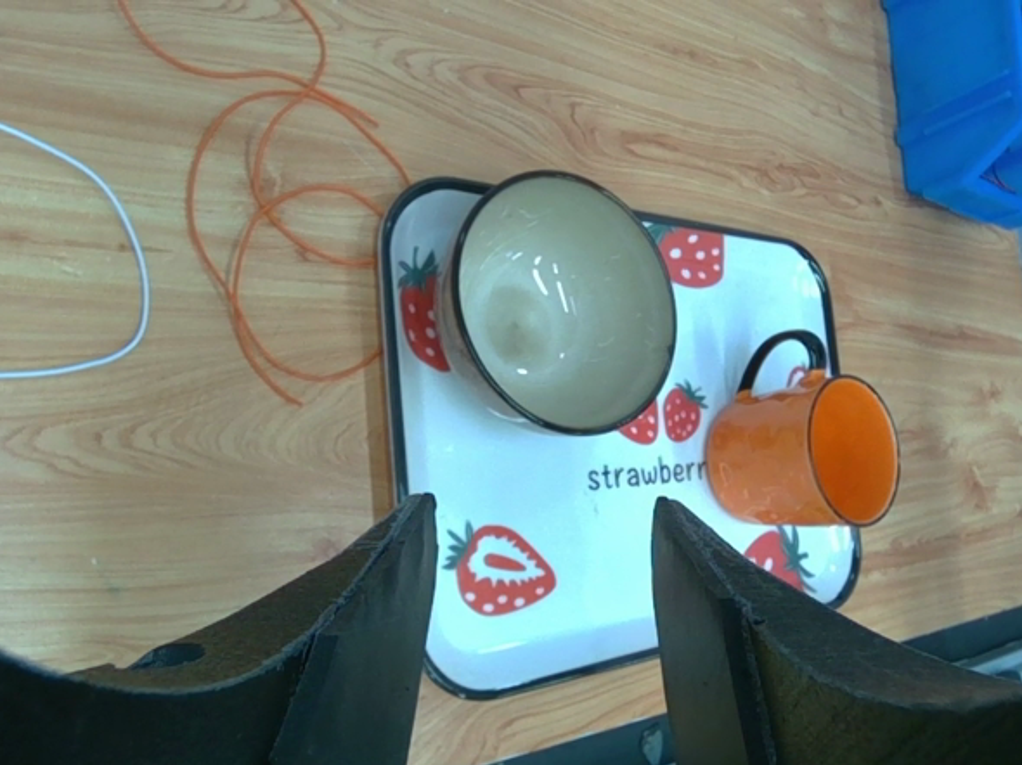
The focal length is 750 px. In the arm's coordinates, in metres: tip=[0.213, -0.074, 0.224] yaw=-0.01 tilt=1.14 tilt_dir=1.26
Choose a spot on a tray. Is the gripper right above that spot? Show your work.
Tray: pixel (544, 613)
Going straight down, the gripper lands at: (271, 533)
Error right in the image ~ 0.146 m
Error up in the image ~ -0.040 m
Image right, in the arm's axes = (cos(yaw), sin(yaw)) = (cos(-0.01), sin(-0.01)) = (1.000, -0.010)
Image up, in the arm's axes = (-sin(yaw), cos(yaw)) = (0.010, 1.000)
Move = error right * image right + error up * image up = 0.146 * (1.000, -0.010) + (-0.040) * (0.010, 1.000) = (0.146, -0.041) m
Target = tip + move = (0.213, -0.074) + (0.146, -0.041) = (0.359, -0.115) m
Distance to move = sqrt(0.146**2 + (-0.041)**2) = 0.152 m
Lined up (within 0.02 m)? 0.152 >= 0.02, so no
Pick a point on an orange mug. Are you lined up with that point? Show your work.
Orange mug: pixel (801, 442)
Going straight down, the gripper lands at: (271, 533)
Error right in the image ~ 0.263 m
Error up in the image ~ 0.056 m
Image right, in the arm's axes = (cos(yaw), sin(yaw)) = (cos(-0.01), sin(-0.01)) = (1.000, -0.010)
Image up, in the arm's axes = (-sin(yaw), cos(yaw)) = (0.010, 1.000)
Move = error right * image right + error up * image up = 0.263 * (1.000, -0.010) + 0.056 * (0.010, 1.000) = (0.264, 0.053) m
Target = tip + move = (0.213, -0.074) + (0.264, 0.053) = (0.477, -0.021) m
Distance to move = sqrt(0.264**2 + 0.053**2) = 0.269 m
Lined up (within 0.02 m)? 0.269 >= 0.02, so no
